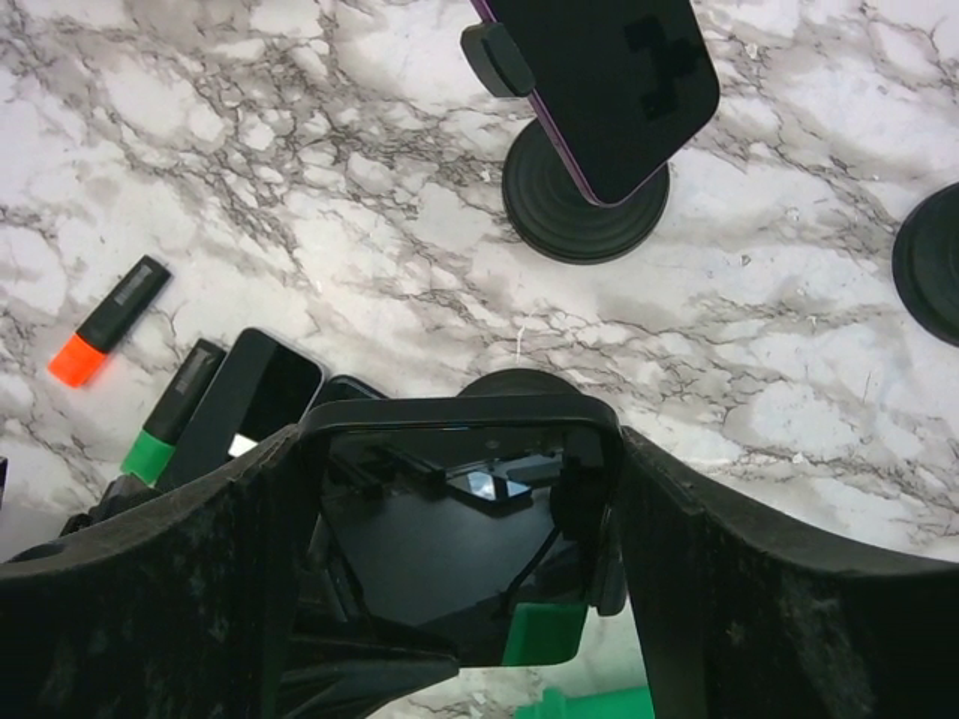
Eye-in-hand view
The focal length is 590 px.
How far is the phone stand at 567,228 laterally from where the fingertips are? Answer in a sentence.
That's 6.2 cm right.
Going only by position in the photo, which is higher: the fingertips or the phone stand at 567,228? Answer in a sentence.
In the photo, the phone stand at 567,228 appears higher than the fingertips.
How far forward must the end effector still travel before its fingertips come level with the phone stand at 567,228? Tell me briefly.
23.6 cm.
